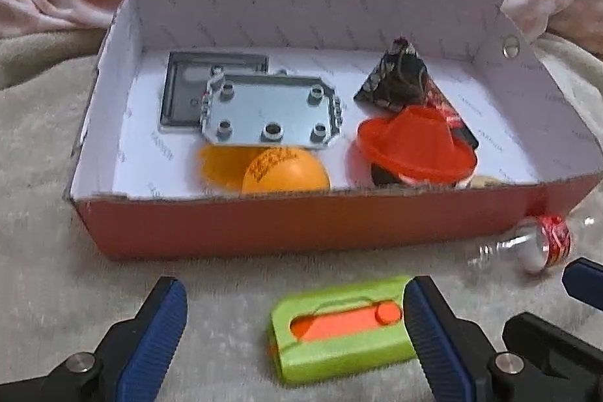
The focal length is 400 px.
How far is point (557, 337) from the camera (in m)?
0.104
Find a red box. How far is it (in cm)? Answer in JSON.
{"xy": [318, 3], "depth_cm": 25.8}
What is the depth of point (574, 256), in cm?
19.8
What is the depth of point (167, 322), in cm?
10.0
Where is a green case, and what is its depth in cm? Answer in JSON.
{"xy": [304, 362], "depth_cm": 13.7}
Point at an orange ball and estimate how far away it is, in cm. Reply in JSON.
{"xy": [290, 168], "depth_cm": 16.7}
